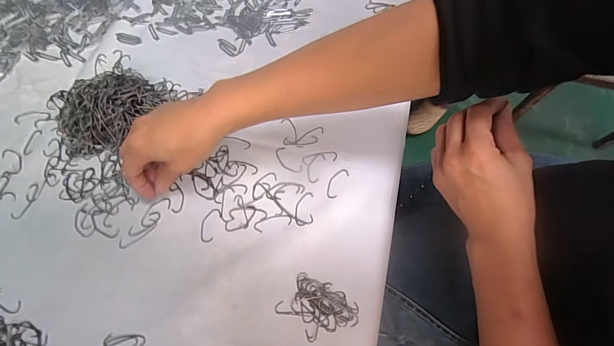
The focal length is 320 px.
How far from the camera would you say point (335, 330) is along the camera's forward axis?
30.3 cm

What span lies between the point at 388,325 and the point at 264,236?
0.199 m

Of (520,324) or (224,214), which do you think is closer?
(520,324)

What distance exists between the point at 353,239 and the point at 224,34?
1.072 feet

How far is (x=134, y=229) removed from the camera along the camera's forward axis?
1.108 ft

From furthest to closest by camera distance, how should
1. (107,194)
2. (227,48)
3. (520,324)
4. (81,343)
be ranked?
(227,48) > (107,194) > (81,343) > (520,324)

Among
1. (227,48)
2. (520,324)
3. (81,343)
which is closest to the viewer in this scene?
(520,324)

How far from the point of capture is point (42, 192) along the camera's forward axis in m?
0.352

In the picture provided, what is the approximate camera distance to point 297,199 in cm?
35.8

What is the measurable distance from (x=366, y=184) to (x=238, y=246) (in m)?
0.155

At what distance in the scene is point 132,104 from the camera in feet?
1.229

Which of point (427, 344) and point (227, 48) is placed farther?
point (227, 48)

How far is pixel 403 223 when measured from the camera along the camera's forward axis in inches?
18.38

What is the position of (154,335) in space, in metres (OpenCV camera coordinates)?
(-0.142, 0.152, 0.298)

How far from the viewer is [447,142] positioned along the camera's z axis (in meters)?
0.280

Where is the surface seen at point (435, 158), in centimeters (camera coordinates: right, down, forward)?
(12.2, -1.3, 31.0)

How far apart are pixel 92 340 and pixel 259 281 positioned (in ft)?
0.528

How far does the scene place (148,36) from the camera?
446mm

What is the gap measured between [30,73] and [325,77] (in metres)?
0.407

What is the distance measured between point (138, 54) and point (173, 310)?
332 mm

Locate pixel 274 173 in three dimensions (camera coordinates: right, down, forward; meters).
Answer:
(-0.037, 0.001, 0.370)

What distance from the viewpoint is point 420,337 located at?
1.220 ft

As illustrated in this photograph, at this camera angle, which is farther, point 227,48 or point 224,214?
point 227,48
